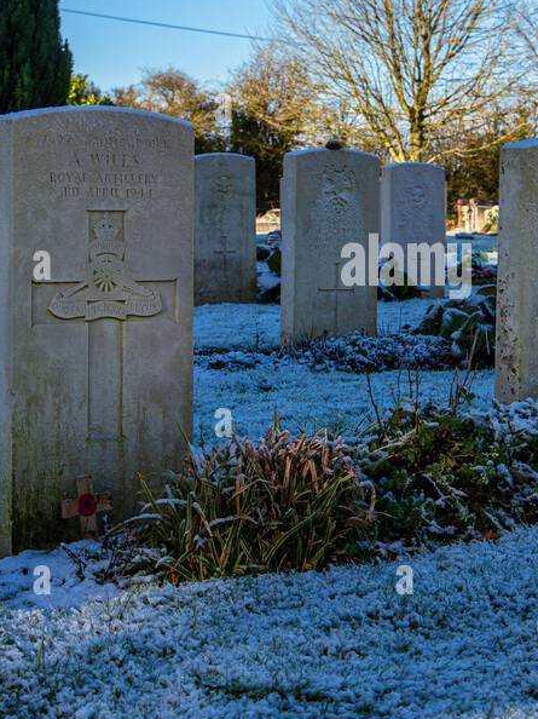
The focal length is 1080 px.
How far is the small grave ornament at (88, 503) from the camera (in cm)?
451.6
